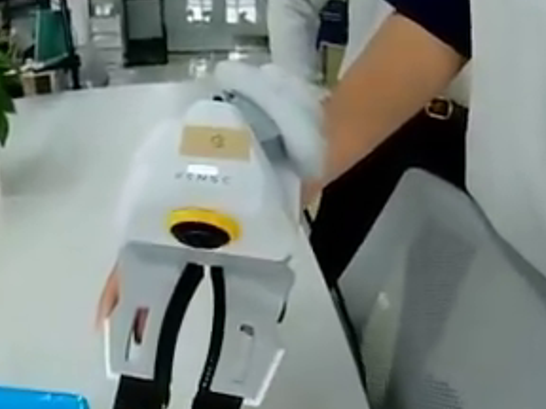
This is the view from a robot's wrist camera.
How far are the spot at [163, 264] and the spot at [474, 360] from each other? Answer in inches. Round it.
About 10 inches.
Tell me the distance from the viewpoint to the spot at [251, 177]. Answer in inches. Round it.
It's roughly 6 inches from the lens.
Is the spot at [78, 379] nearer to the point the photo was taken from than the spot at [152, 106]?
yes
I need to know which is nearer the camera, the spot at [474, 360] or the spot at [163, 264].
the spot at [163, 264]
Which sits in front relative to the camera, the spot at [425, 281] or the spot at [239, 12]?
The spot at [425, 281] is the nearer one.
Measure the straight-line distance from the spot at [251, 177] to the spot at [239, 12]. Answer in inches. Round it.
About 242 inches, straight-line.
